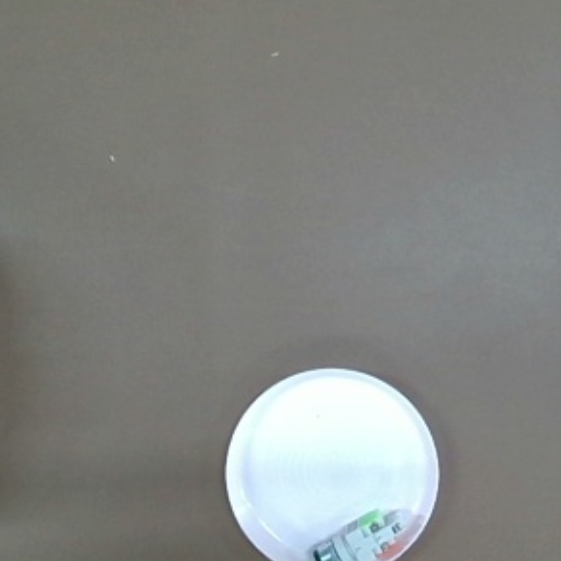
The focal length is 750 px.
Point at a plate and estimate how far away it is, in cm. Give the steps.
Pixel: (329, 448)
Edges: (227, 474), (439, 474)
Apparent size = 439 - 227 = 212 px
Actual size ≈ 18.4 cm
Distance from the camera = focal length * actual size / apparent size = 750 * 18.4 / 212 = 65.1 cm
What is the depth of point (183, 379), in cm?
65.6
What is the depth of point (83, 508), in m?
0.66
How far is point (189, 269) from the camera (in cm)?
65.0
